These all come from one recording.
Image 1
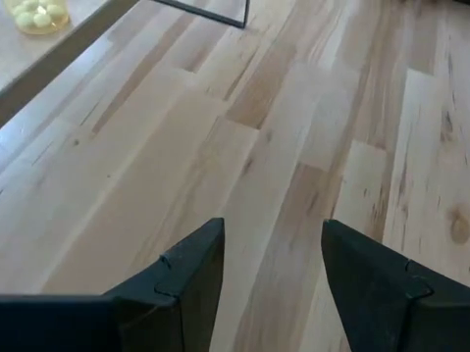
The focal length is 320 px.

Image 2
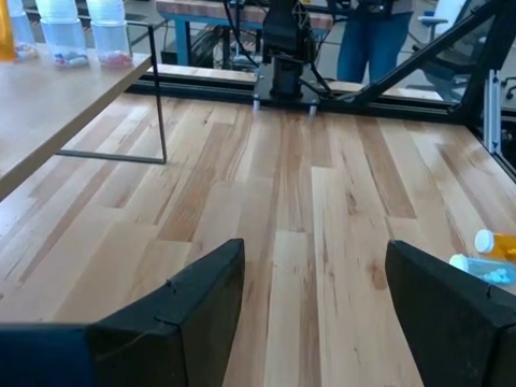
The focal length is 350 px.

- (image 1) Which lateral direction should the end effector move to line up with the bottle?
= left
